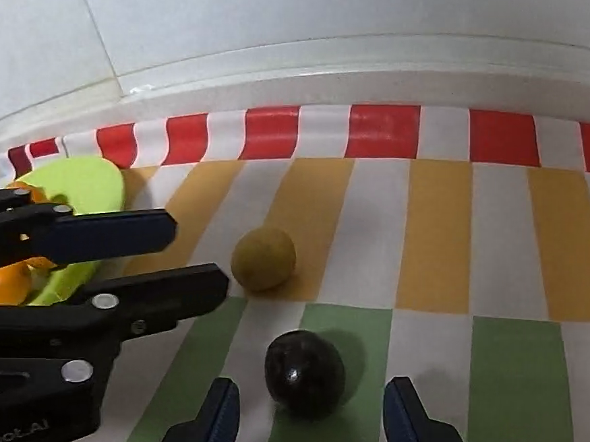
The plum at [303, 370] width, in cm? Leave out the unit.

2.7

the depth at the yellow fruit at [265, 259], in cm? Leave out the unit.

17.0

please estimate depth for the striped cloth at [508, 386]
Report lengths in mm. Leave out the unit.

134

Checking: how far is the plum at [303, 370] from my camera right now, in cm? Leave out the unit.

12.9

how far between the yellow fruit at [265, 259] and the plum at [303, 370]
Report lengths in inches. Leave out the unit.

2.3

